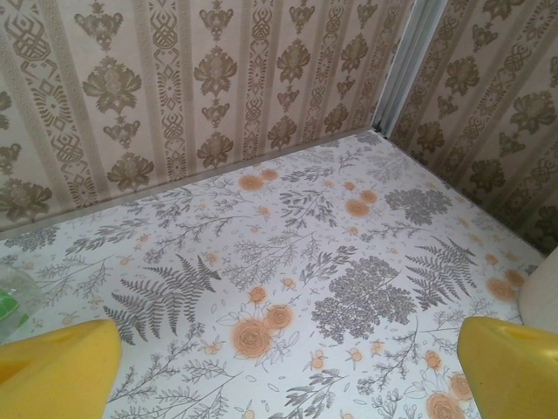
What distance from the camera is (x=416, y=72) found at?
2.321ft

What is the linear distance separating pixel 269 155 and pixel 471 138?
39.7 centimetres

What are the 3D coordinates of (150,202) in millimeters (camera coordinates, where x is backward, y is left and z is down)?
(-507, 197, -12)

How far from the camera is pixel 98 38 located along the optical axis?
380mm

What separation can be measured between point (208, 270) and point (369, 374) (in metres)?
0.227

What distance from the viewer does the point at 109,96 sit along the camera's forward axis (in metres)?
0.425

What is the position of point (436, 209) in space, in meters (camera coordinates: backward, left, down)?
(-0.594, -0.271, -0.002)

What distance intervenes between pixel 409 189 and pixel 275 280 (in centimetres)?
32.8

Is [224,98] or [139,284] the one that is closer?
[139,284]

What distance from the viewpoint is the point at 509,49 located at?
561mm

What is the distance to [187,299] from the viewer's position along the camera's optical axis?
40.5 cm

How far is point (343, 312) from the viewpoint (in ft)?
1.388

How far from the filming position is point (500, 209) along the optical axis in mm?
659

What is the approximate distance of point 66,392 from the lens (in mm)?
73

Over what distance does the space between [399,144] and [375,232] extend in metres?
0.361

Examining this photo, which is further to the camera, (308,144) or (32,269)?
(308,144)

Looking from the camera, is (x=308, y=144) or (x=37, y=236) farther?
(x=308, y=144)

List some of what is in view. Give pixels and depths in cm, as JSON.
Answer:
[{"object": "green-labelled bottle", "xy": [10, 301], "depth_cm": 32.6}]
